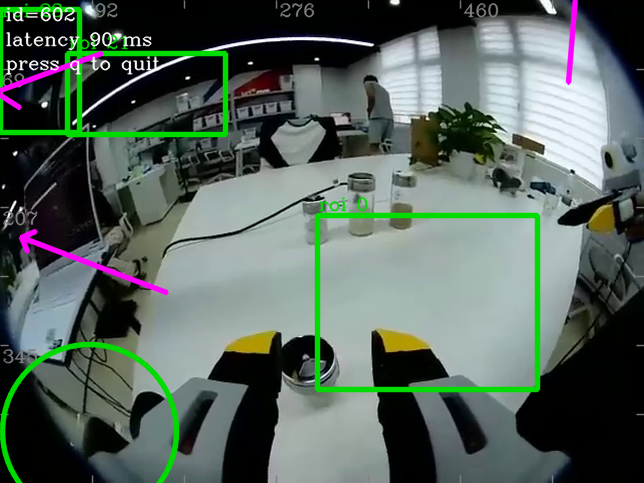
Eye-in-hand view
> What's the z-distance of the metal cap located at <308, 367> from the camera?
Around 13.0 centimeters.
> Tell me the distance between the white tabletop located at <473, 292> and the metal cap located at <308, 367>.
Around 29.0 centimeters, point to point.
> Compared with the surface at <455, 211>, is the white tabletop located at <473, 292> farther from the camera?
no
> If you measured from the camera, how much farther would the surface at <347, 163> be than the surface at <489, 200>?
Estimated 44.5 centimeters.
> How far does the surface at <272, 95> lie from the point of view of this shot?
Roughly 388.2 centimeters from the viewpoint.
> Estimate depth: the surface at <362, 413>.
15.8 centimeters from the camera.
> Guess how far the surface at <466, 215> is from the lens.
Depth: 50.1 centimeters.
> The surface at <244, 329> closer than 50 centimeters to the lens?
yes
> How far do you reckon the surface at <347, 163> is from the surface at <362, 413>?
About 105.0 centimeters, straight-line.
